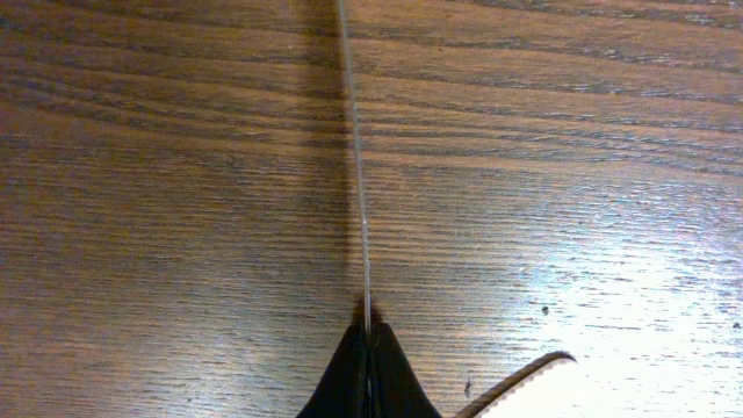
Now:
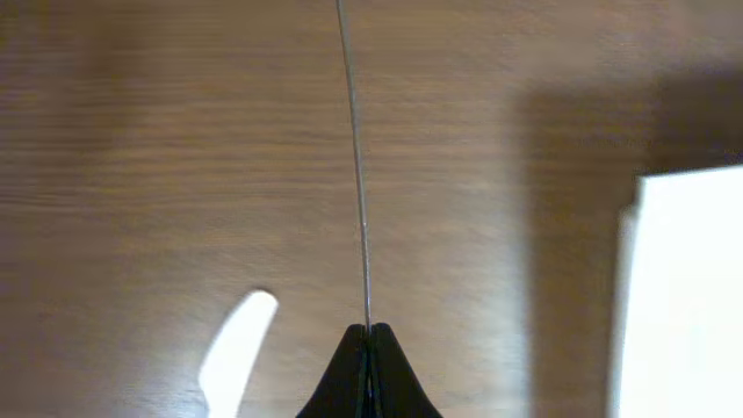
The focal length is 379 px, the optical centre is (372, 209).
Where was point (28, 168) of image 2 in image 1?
[80, 16]
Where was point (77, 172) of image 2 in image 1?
[202, 40]
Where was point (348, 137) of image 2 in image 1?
out of view
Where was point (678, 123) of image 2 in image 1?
out of view
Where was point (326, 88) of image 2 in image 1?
out of view
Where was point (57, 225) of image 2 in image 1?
[136, 170]
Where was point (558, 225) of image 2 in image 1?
out of view
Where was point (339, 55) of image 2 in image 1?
out of view
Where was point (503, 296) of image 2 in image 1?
out of view
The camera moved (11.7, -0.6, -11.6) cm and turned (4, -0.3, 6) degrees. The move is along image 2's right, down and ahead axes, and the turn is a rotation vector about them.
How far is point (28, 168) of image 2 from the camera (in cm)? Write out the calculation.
Same point in image 1: (80, 16)
Lens distortion: small
Without the rotation = (80, 16) rotated by (-4, 0.3, -6) degrees = (75, 79)
Parallax in y = 79 − 168 = -89 px
Pixels from centre = 79 − 209 = -130 px
Depth = (focal length × move down − pixels from centre × move ahead) ÷ parallax = (379 × (-0.6) − (-130) × (-11.6)) ÷ (-89) = (-227.4 − 1508) ÷ (-89) = -1735.4 ÷ (-89) = 19.5 cm
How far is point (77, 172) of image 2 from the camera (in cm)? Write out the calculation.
Same point in image 1: (202, 40)
Lens distortion: small
Without the rotation = (202, 40) rotated by (-4, 0.3, -6) degrees = (194, 89)
Parallax in x = 194 − 77 = 117 px
Pixels from centre = 194 − 372 = -178 px
Depth = (focal length × move right − pixels from centre × move ahead) ÷ parallax = (379 × 11.7 − (-178) × (-11.6)) ÷ 117 = (4434.3 − 2064.8) ÷ 117 = 2369.5 ÷ 117 = 20.3 cm
